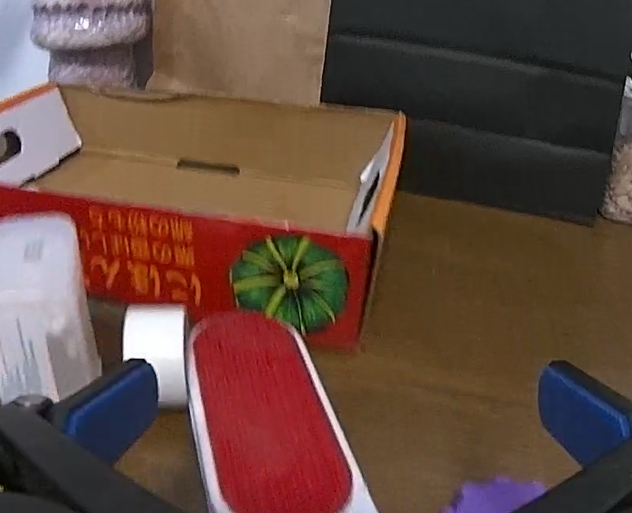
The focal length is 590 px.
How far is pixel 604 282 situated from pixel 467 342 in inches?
5.57

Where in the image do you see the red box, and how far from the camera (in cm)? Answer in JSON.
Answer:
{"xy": [159, 245], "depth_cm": 28.6}

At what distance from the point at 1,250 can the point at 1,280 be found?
0.024m

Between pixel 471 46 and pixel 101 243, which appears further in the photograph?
pixel 471 46

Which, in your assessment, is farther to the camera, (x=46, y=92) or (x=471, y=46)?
(x=46, y=92)

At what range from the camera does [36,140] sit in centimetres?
46.7

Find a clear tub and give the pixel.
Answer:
(30, 304)

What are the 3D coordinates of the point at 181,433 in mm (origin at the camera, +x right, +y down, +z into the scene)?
(-59, 77, 242)

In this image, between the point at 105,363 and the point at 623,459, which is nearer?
the point at 623,459

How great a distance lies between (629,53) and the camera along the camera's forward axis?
399 mm

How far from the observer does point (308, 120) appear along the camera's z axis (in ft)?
1.558

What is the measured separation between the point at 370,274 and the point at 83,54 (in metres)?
0.437

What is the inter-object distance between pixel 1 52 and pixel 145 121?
0.392 meters

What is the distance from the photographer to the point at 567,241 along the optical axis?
439 mm

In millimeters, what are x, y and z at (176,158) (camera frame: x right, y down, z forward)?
(-127, -87, 514)

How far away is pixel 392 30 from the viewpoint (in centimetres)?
45.4

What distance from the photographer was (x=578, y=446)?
0.109 metres

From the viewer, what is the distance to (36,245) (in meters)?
0.215

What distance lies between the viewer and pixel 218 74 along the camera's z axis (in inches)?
21.75
